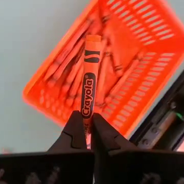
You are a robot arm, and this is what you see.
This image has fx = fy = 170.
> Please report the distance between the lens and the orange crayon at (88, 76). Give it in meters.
0.091m, roughly.
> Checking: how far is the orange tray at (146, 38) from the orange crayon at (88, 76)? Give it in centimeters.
Approximately 15.7cm.
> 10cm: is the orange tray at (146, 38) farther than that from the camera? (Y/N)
Y
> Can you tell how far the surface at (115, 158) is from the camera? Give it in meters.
Somewhere near 0.062m.
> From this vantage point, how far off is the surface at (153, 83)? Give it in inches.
Roughly 7.7in.
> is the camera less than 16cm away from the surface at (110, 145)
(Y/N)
Y
